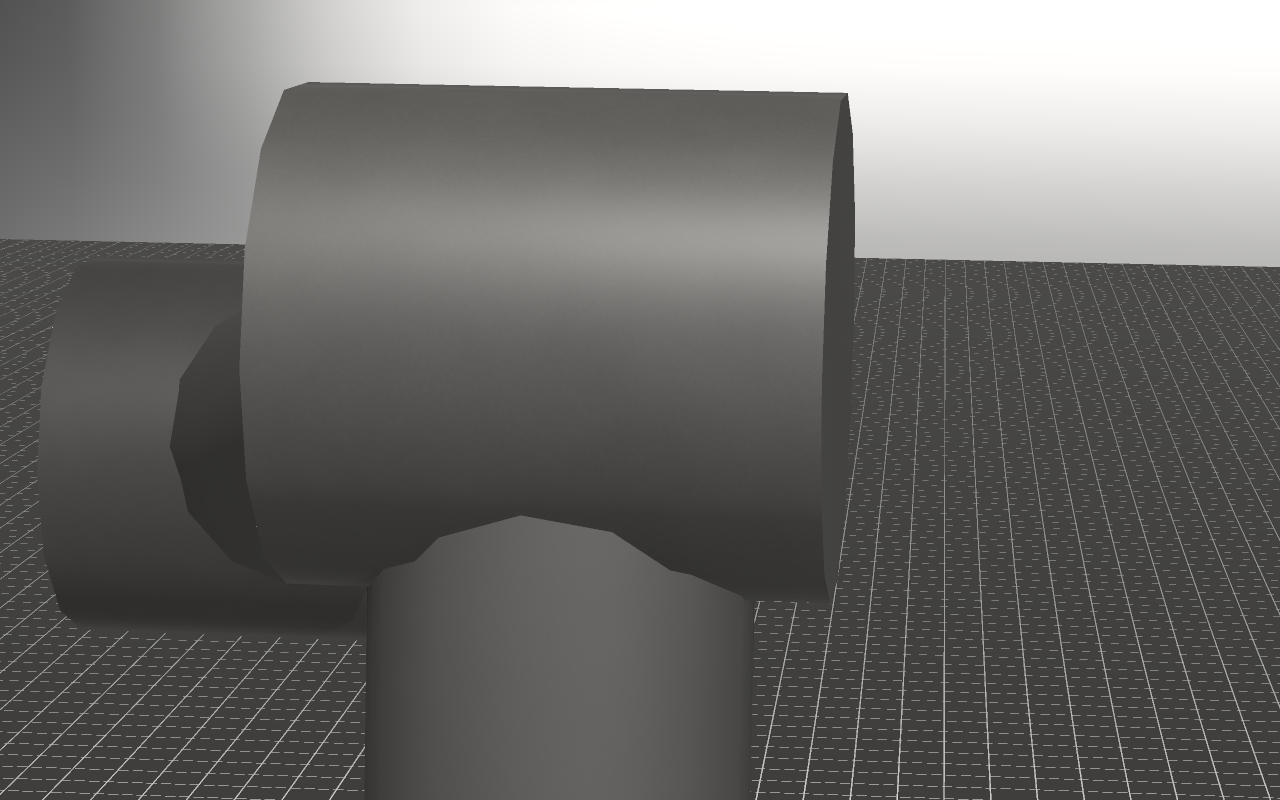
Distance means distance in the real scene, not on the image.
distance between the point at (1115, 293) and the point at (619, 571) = 3843 mm
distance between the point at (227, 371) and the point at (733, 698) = 207 mm
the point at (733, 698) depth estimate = 715 mm
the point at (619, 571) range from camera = 692 mm
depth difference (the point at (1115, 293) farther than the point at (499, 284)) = 3806 mm
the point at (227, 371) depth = 869 mm
